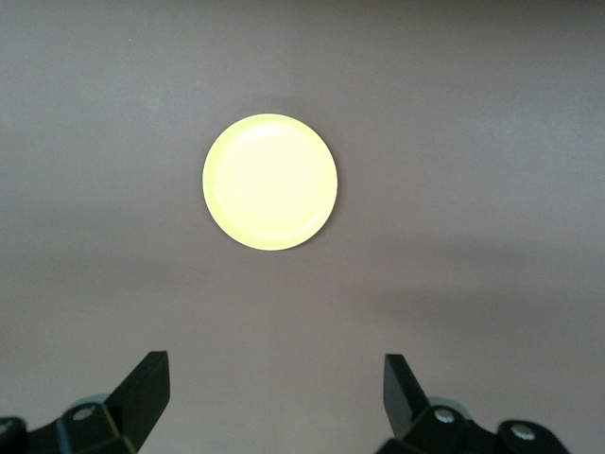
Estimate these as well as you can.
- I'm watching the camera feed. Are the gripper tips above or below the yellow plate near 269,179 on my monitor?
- below
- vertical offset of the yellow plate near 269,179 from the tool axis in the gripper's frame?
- up: 87 millimeters
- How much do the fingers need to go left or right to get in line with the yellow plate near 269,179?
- left: 35 millimeters
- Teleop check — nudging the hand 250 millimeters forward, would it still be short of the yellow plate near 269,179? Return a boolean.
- true
